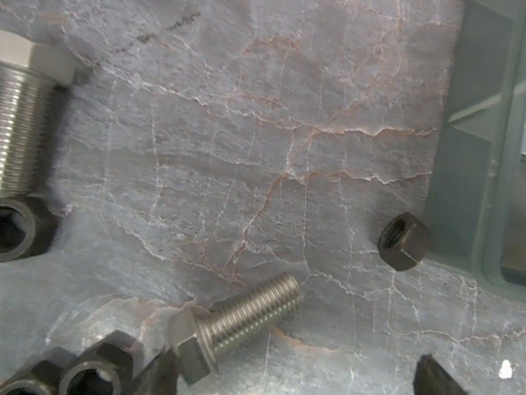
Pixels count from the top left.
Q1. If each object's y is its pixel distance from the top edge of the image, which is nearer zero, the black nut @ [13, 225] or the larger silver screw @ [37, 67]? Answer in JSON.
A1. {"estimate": "the larger silver screw"}

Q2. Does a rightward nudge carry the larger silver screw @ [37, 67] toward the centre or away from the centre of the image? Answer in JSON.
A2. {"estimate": "toward the centre"}

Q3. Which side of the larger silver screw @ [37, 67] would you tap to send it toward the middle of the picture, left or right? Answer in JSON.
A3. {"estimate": "left"}

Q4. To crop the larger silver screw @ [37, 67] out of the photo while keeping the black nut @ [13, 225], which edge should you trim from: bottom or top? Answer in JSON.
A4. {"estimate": "top"}

